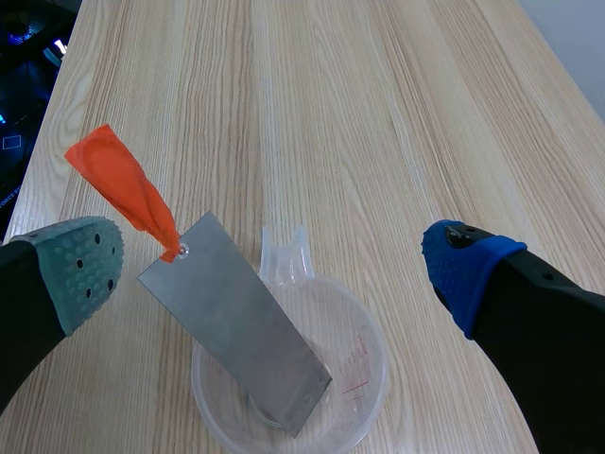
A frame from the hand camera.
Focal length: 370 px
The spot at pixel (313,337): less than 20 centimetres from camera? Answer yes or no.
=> No
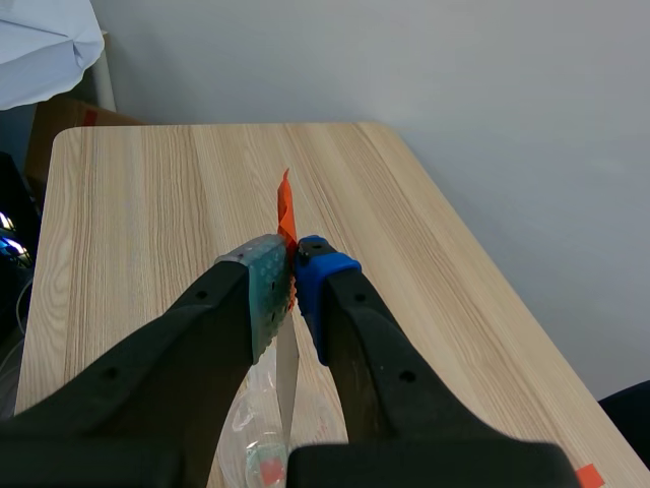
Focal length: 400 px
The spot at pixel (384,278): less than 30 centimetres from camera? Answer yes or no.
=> No
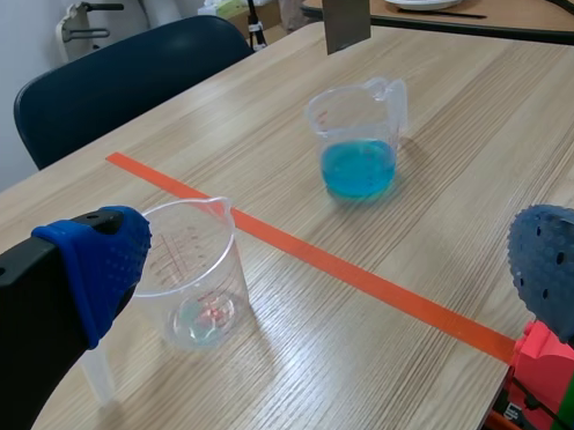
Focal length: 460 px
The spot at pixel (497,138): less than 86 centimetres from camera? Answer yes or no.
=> Yes
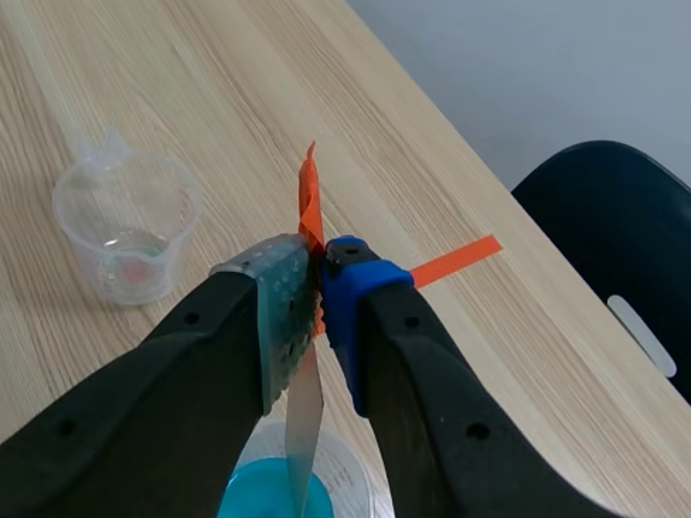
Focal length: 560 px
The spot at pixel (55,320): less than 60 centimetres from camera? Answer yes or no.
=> Yes
